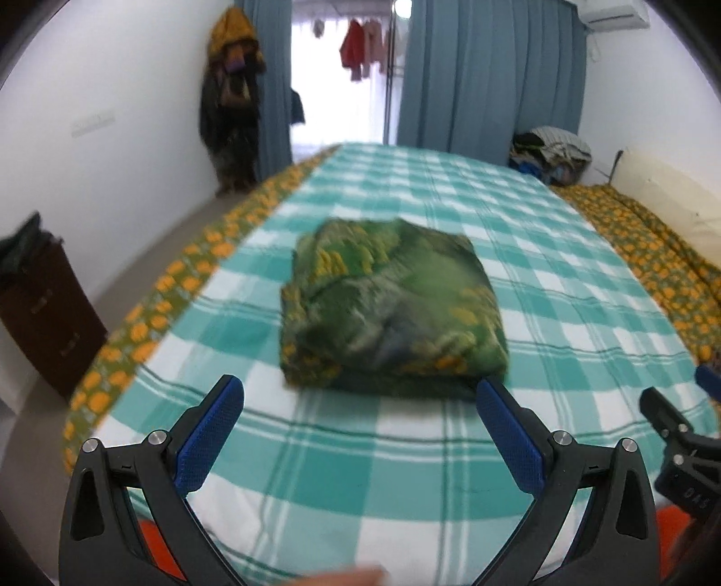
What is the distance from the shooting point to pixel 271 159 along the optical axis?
2270 millimetres

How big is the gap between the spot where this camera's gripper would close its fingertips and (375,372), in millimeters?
108

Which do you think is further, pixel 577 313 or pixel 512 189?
pixel 512 189

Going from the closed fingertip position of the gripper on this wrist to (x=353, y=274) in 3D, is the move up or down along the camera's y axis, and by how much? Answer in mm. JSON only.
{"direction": "up", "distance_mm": 58}

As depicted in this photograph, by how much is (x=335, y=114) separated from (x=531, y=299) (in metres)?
3.010

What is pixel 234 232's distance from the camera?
1.963ft

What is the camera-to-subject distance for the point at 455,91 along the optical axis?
172.5 cm

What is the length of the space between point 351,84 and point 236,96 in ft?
5.878

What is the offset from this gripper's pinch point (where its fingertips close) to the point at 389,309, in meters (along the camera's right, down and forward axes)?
(0.026, -0.025, 0.112)

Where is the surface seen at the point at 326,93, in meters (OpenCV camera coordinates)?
(-0.383, -2.439, 2.639)

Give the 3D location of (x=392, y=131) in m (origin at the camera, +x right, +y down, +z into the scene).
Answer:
(0.299, -1.511, 2.178)

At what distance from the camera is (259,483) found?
0.200 metres

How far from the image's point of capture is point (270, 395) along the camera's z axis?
0.911 feet

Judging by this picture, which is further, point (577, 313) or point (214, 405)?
point (577, 313)

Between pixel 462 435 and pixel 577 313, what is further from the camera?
pixel 577 313

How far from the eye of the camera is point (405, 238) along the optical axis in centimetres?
34.3

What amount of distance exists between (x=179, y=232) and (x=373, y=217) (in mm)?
1722

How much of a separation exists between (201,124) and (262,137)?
1.944ft

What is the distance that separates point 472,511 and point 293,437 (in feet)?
0.617

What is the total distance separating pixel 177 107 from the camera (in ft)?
4.407

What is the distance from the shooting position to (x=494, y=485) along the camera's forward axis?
204mm

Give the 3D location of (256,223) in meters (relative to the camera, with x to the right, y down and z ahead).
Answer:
(-0.253, -0.185, 0.638)

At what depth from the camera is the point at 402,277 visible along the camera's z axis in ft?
0.915

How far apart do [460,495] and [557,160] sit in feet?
8.426

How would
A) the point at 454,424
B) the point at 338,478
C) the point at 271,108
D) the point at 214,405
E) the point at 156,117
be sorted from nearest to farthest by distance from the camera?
the point at 214,405 → the point at 338,478 → the point at 454,424 → the point at 156,117 → the point at 271,108

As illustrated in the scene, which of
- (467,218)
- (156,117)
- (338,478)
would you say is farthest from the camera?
(156,117)

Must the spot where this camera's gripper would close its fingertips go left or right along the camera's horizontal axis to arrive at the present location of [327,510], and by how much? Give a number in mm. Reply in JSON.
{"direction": "left", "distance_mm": 27}
